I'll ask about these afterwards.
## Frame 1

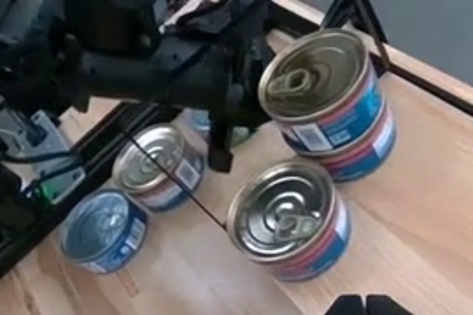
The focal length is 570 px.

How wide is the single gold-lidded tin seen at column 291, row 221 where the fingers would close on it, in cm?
7.8 cm, roughly.

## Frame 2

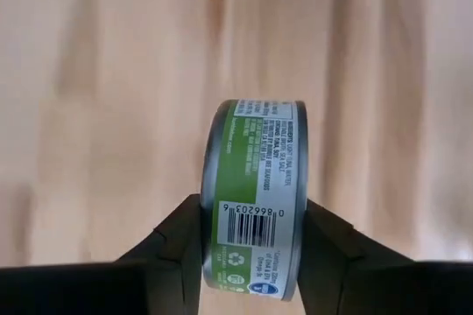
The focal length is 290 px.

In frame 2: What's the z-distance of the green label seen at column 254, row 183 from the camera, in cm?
Maybe 8.7 cm.

